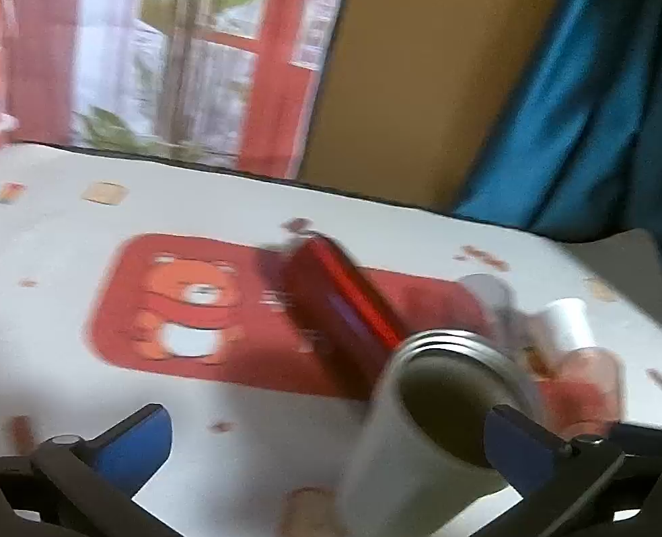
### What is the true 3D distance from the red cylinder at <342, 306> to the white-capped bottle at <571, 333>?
21.4 centimetres

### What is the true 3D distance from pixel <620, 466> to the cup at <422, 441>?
11.1 centimetres

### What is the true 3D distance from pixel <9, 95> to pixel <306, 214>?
49.8 centimetres

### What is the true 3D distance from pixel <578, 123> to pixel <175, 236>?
46.8 centimetres

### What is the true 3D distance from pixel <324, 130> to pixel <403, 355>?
57.8 centimetres

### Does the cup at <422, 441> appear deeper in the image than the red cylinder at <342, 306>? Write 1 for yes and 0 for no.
0

